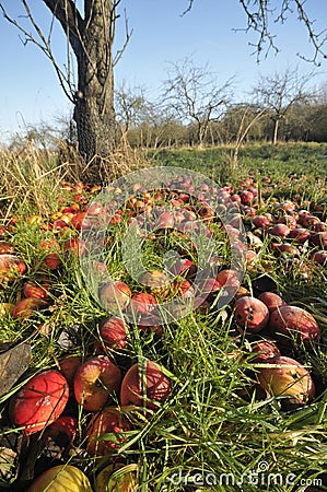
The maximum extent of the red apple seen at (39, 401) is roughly 0.072 m.
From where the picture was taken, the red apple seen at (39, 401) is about 0.434 m away.
